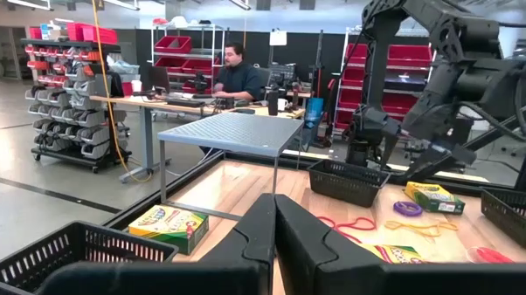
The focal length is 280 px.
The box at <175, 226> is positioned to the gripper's left.
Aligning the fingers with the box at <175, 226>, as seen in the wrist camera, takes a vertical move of 18 cm down.
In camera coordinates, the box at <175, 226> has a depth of 41 cm.
